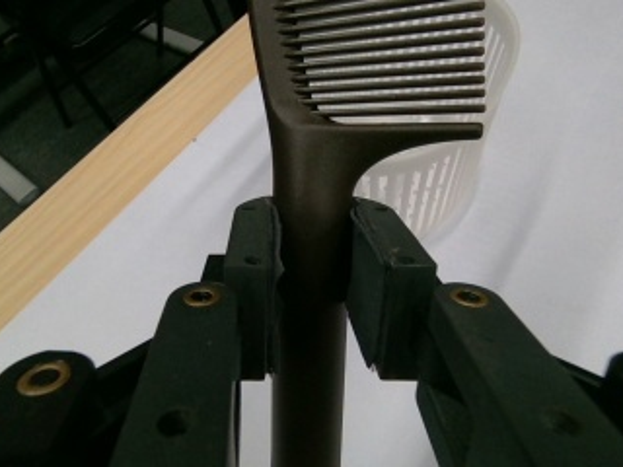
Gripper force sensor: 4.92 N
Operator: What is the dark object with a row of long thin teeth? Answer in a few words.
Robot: A comb
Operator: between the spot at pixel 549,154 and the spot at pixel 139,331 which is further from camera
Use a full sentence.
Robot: Looking at the spot at pixel 549,154 and the spot at pixel 139,331, the one further back is the spot at pixel 549,154.
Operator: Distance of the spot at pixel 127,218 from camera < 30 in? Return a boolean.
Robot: True
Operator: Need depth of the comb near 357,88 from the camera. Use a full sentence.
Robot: From the viewpoint of this photo, the comb near 357,88 is 3.7 in away.
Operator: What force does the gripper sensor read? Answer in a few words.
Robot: 4.92 N
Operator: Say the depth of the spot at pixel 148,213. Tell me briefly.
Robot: The spot at pixel 148,213 sits 11.6 in from the camera.
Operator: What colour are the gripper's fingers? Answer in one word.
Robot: Black
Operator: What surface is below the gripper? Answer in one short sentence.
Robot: It is a white surface with a light wooden edge along one side.
